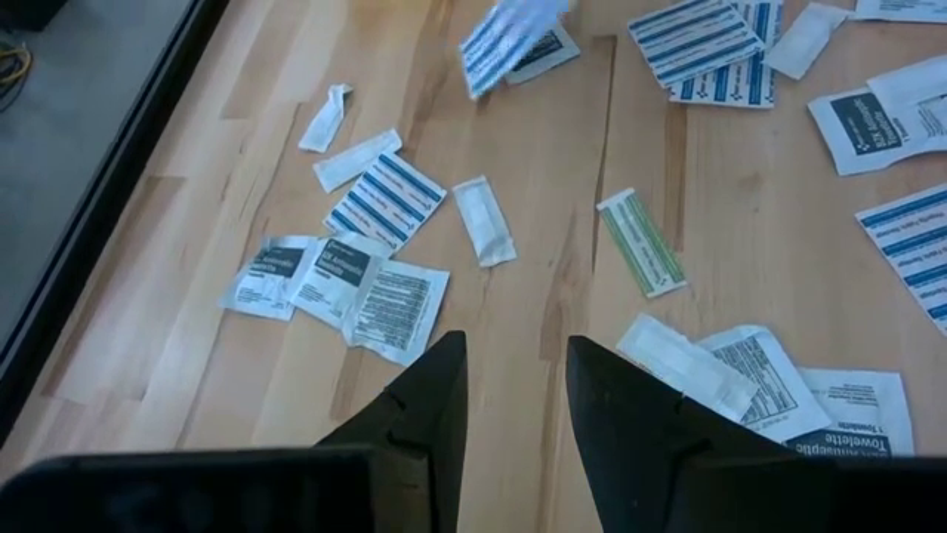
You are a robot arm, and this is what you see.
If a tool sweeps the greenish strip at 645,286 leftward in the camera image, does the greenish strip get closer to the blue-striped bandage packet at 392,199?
yes

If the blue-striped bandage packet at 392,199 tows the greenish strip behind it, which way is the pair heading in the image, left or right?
left

